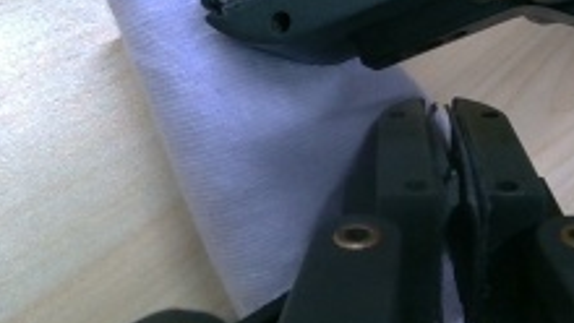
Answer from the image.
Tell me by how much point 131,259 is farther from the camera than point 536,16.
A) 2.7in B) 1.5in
B) 1.5in
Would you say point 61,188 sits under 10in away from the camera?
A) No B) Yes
B) Yes
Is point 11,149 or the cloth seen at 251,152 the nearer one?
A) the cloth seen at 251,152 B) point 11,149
A) the cloth seen at 251,152
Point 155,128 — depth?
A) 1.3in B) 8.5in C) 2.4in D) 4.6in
D) 4.6in
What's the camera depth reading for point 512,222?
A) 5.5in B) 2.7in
B) 2.7in
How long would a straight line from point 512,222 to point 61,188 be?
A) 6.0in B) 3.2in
B) 3.2in
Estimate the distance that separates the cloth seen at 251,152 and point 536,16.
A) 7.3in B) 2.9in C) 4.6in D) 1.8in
D) 1.8in
